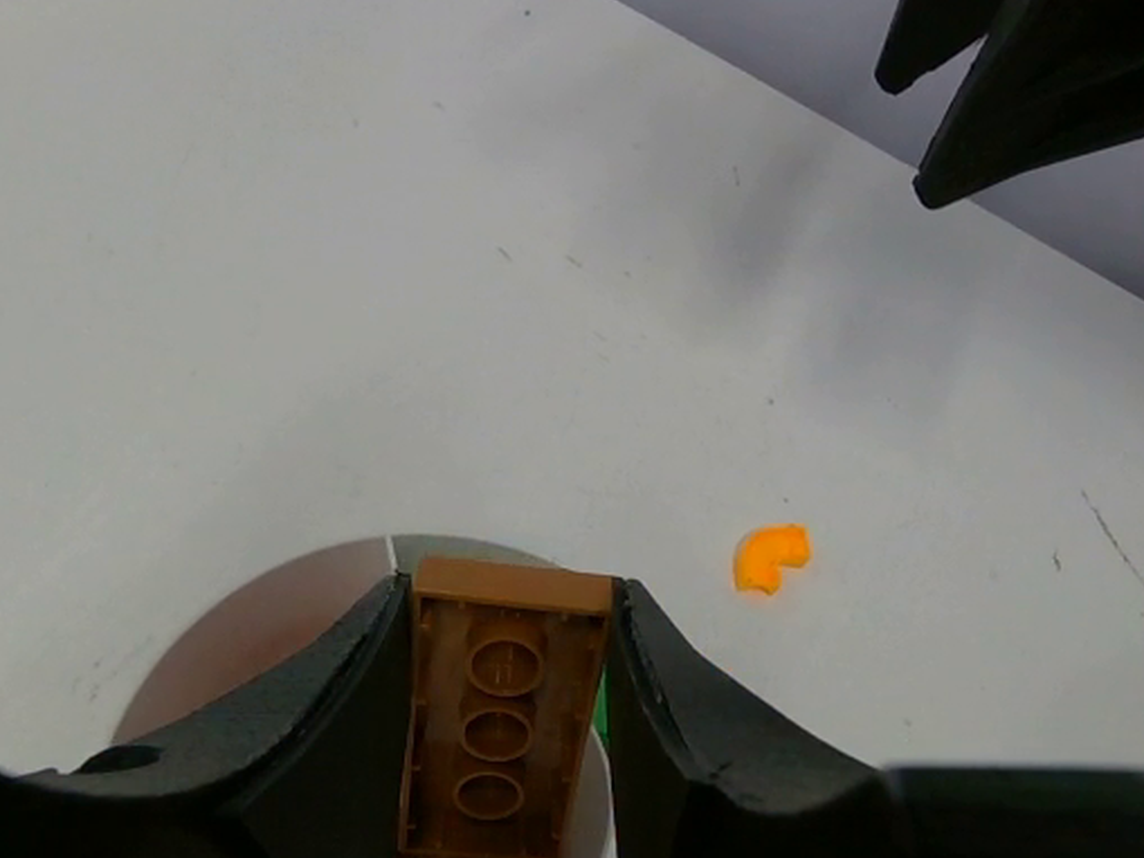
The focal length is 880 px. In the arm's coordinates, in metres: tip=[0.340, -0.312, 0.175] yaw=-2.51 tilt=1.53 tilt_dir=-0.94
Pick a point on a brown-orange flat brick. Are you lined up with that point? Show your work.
Brown-orange flat brick: pixel (495, 735)
Going straight down, the gripper lands at: (510, 597)
Offset right in the image ≈ 0.001 m
Offset up in the image ≈ -0.018 m
Image right, in the arm's axes = (cos(yaw), sin(yaw)) = (cos(-2.51), sin(-2.51)) = (-0.807, -0.590)
Image up, in the arm's axes = (-sin(yaw), cos(yaw)) = (0.590, -0.807)
Move = offset right × image right + offset up × image up = 0.001 × (-0.807, -0.590) + (-0.018) × (0.590, -0.807) = (-0.011, 0.014) m
Goal = tip + move = (0.340, -0.312) + (-0.011, 0.014) = (0.329, -0.298) m
Distance to move = √((-0.011)² + 0.014²) = 0.018 m
Lined up (within 0.02 m)? 0.018 < 0.02, so yes
